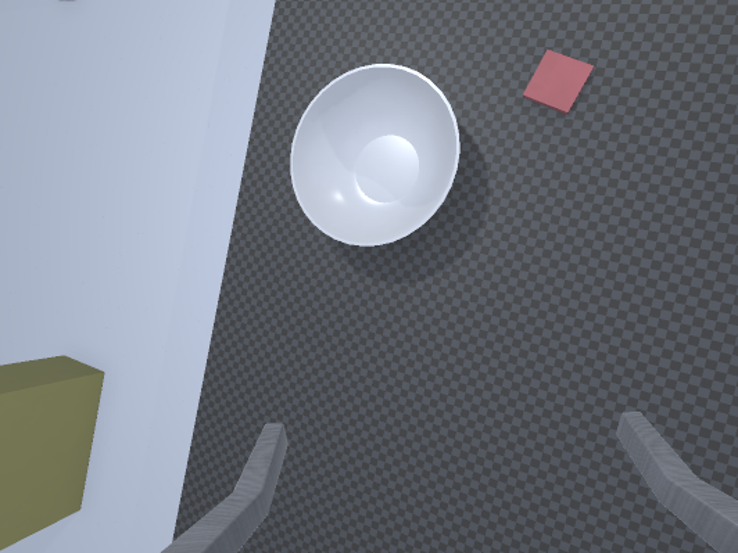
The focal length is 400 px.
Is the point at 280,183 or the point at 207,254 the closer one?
the point at 280,183

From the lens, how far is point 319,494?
47.5cm

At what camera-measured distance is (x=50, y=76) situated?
1.77 metres

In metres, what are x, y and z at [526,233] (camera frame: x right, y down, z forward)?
(0.158, -0.042, 0.390)

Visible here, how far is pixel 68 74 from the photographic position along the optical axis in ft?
5.67

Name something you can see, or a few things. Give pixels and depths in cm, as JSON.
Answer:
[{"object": "tile", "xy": [558, 82], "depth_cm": 37.5}, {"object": "bowl", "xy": [375, 154], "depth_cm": 44.9}]

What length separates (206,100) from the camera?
4.786 feet

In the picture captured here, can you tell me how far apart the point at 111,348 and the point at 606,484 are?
1.74 metres

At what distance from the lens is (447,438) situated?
1.372 ft

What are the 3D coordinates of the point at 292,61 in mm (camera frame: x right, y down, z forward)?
(-91, -261, 497)

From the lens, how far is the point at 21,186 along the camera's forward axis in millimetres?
1832

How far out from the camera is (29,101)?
1819 millimetres

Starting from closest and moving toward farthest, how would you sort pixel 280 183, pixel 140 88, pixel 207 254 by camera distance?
pixel 280 183, pixel 207 254, pixel 140 88

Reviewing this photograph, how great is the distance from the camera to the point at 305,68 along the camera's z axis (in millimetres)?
489

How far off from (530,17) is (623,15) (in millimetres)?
84

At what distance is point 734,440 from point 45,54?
2.45 meters

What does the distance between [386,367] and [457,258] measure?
14.4cm

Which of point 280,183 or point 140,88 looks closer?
point 280,183
